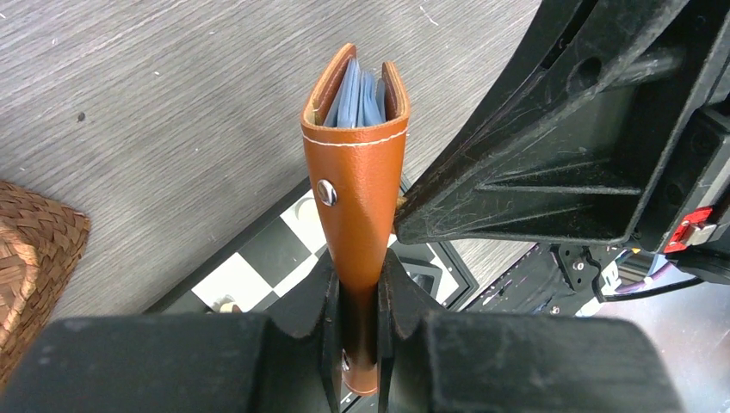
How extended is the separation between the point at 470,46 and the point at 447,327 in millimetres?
337

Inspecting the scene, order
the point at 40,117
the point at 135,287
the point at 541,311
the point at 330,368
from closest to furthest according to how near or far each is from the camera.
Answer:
the point at 330,368 → the point at 40,117 → the point at 135,287 → the point at 541,311

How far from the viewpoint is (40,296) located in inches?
7.41

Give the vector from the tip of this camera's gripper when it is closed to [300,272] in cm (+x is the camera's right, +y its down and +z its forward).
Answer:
(-4.1, 2.6, 10.5)

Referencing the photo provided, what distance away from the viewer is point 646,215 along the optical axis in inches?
4.75

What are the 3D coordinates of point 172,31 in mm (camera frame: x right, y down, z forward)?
(-124, -114, 238)

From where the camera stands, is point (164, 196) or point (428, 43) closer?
point (164, 196)

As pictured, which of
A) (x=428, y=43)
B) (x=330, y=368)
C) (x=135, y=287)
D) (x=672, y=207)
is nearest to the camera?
(x=330, y=368)

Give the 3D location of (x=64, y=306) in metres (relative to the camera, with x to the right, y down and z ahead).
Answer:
(-0.194, 0.064, 0.237)

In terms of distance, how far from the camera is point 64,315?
23.8 cm

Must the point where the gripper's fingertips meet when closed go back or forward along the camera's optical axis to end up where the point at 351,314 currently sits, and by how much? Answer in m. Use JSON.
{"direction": "back", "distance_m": 0.044}

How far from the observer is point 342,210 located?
8.9 centimetres

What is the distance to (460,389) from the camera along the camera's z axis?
30mm

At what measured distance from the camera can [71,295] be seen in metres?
0.238

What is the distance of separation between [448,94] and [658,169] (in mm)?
232

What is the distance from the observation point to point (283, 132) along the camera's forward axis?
27.4 cm

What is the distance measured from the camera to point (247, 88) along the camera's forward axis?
26.0 cm

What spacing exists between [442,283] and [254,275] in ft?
0.484

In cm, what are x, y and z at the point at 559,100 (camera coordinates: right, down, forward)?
(5.2, -2.9, 9.9)

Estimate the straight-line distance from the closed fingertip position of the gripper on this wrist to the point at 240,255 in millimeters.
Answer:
118

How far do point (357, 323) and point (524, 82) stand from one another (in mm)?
88

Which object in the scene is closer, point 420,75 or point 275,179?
point 275,179

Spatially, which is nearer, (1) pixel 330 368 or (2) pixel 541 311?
(1) pixel 330 368

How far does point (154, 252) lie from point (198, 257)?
28mm

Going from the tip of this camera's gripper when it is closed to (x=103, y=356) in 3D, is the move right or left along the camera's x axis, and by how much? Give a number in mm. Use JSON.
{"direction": "left", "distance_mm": 19}

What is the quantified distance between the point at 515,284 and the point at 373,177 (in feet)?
1.130

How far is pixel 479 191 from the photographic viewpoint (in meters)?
0.126
